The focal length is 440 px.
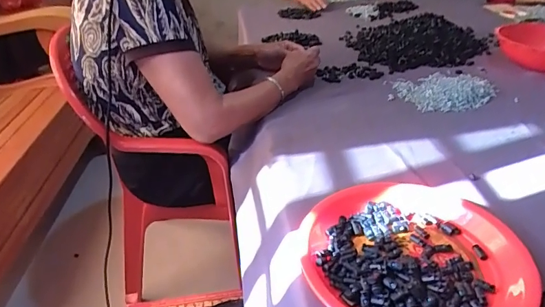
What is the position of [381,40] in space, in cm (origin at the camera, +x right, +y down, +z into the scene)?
(30.2, -31.5, 120.2)

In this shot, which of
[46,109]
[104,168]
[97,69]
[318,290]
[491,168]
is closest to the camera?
[318,290]

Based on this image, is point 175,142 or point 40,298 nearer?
point 175,142

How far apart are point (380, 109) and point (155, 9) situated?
0.483 metres

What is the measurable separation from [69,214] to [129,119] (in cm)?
95.8

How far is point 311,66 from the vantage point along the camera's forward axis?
3.205ft

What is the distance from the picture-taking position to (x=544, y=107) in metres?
0.910

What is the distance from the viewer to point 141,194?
3.223 ft

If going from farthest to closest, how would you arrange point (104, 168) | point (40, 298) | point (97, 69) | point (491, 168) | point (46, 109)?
point (104, 168) → point (46, 109) → point (40, 298) → point (97, 69) → point (491, 168)

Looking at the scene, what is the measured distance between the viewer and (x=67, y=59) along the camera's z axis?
0.889 metres

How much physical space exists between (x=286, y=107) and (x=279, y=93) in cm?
3.2

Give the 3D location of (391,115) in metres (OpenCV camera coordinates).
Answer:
(0.240, -0.076, 0.883)

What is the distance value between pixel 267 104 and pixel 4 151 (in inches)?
32.62

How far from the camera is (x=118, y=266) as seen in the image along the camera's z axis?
1.086 meters

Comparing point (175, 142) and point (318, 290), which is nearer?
point (318, 290)

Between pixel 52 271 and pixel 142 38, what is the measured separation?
86.9cm

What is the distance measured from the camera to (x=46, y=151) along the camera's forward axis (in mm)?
1284

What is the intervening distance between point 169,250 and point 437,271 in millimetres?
1077

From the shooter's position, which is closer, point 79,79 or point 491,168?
point 491,168

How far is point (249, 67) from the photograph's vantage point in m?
1.118

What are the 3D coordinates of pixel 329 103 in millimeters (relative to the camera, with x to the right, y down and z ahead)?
(119, -105, 915)

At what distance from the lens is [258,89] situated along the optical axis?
88.5 cm

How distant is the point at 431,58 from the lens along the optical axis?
3.606 ft
